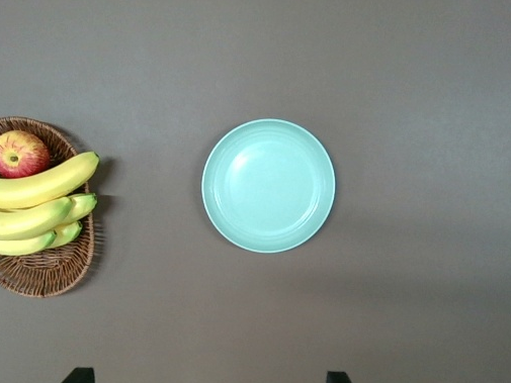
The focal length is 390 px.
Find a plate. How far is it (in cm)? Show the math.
Pixel: (267, 181)
Endpoints: (201, 185), (334, 185)
Size in the image = 334 - 201 = 133 px
Actual size: about 19.8 cm
Distance = focal length * actual size / size in the image = 390 * 19.8 / 133 = 58.1 cm
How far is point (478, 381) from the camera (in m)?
0.663
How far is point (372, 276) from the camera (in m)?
0.632
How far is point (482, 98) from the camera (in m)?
0.570
